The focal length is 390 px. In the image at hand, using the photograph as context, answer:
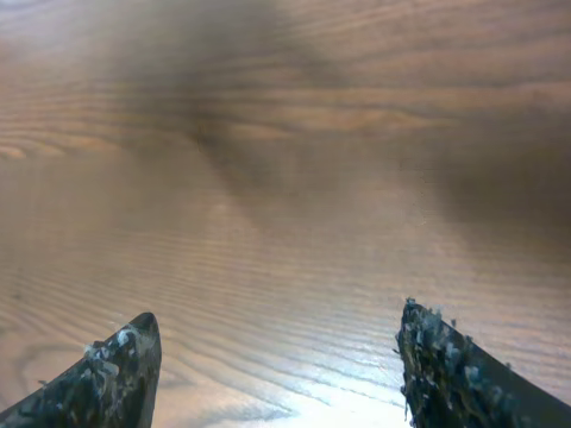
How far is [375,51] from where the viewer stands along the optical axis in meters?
0.258

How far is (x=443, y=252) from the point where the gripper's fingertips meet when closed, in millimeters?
151

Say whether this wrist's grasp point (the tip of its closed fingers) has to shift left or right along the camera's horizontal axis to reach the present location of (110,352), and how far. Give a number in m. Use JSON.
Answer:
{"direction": "left", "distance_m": 0.030}

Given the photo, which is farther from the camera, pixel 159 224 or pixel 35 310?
pixel 35 310

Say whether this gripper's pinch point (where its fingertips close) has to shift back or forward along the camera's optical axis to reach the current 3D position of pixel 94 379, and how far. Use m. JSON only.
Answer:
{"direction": "back", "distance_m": 0.029}

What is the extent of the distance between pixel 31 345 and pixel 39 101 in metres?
0.274

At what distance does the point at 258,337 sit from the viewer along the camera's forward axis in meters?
0.254

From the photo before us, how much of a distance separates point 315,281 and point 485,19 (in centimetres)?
18.7

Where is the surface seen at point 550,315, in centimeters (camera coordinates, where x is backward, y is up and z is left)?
(-18.9, -4.9, -12.7)

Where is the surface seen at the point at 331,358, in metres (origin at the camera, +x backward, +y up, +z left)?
(-0.230, -0.086, -0.027)

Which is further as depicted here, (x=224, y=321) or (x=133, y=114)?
(x=133, y=114)

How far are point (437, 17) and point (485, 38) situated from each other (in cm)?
3.4

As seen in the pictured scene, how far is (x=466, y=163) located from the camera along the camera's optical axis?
219mm

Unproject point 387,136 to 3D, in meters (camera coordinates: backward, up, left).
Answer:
(-0.243, 0.049, -0.063)

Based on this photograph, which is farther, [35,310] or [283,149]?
[35,310]

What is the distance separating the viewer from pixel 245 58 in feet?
1.010

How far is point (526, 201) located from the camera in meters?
0.202

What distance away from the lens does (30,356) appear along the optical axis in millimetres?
354

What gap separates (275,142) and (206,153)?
0.062 meters

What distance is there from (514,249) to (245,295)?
16.2cm

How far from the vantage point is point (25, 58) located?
1.558ft

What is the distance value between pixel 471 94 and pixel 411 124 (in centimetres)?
3.6

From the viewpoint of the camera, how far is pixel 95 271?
33.6cm

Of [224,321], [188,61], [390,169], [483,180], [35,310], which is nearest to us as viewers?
[483,180]

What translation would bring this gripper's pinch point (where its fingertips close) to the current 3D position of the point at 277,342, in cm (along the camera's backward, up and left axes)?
(-15.2, -4.8, 0.1)

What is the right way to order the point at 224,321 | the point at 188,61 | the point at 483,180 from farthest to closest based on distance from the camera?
the point at 188,61, the point at 224,321, the point at 483,180

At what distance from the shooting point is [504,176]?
0.209m
